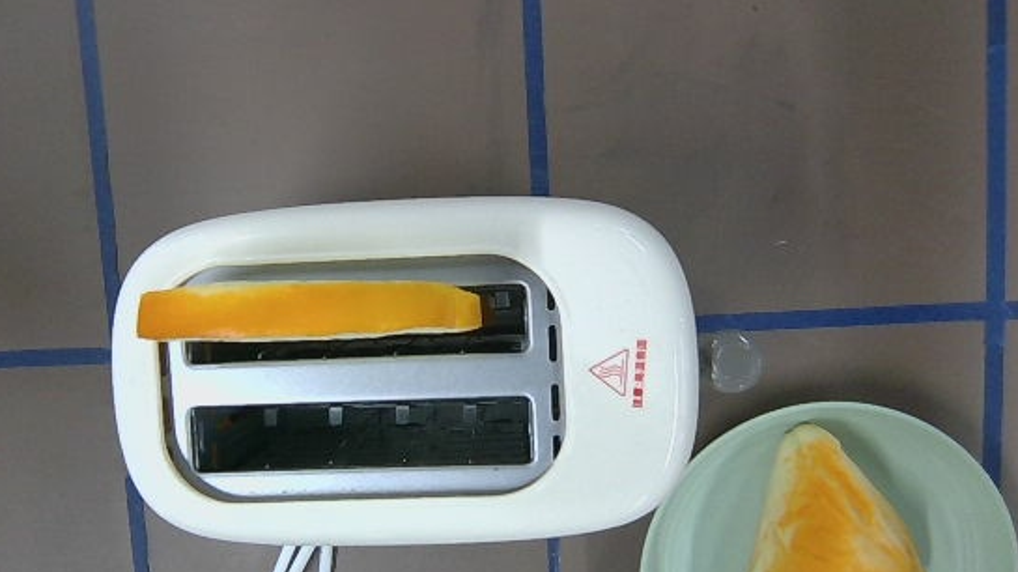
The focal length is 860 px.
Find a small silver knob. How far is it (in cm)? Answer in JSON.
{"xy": [727, 363], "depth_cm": 33.4}
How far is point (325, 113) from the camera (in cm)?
47.1
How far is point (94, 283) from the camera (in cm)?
49.4
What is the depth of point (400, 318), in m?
0.235
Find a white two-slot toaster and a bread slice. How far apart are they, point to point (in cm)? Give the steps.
White two-slot toaster: pixel (606, 447), depth ≈ 31.6 cm
Bread slice: pixel (307, 313), depth ≈ 22.0 cm
Difference across the image ≈ 10.4 cm
Depth difference = 31.6 − 22.0 = 9.6 cm
Straight-line distance = √(difference across the image² + depth difference²) = √(10.4² + 9.6²) = 14.2 cm
